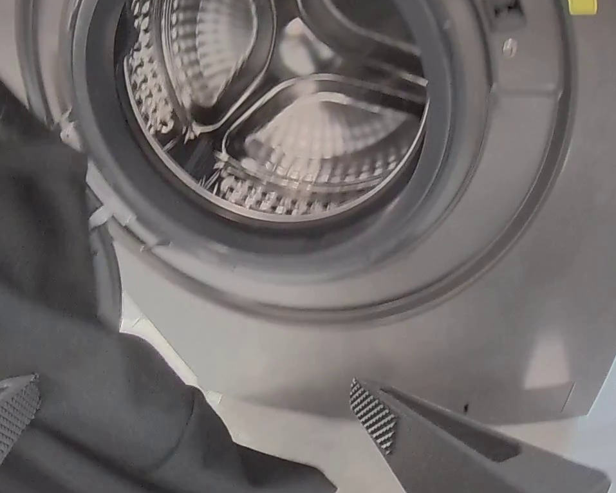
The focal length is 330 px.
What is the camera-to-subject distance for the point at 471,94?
19.2cm

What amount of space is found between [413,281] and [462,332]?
0.071 meters

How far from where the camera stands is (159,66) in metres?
0.473

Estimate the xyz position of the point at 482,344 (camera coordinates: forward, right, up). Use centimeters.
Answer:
(31.5, 16.7, -9.1)

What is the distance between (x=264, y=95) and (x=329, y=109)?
4.14 inches

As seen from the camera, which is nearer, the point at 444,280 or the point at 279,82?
the point at 444,280

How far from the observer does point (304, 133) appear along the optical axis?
539 millimetres

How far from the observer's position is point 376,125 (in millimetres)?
511

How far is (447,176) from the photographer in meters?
0.228

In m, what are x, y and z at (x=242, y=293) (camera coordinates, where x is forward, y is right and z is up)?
(0.378, -0.072, -0.054)

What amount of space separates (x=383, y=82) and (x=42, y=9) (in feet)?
1.417

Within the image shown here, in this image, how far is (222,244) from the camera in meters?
0.334

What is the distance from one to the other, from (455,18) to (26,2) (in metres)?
0.339

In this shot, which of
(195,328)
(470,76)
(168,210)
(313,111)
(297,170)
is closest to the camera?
(470,76)

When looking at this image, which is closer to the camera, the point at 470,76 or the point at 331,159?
the point at 470,76

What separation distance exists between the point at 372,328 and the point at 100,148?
0.324 m

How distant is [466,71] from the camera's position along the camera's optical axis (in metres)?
0.183

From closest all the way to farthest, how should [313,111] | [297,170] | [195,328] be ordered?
[195,328] < [313,111] < [297,170]

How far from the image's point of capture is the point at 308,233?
0.360 meters

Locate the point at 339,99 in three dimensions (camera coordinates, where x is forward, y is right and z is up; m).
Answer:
(0.488, 0.056, 0.216)

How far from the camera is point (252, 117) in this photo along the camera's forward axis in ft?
1.759

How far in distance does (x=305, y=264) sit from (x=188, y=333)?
0.782ft

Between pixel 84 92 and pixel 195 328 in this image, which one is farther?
pixel 195 328
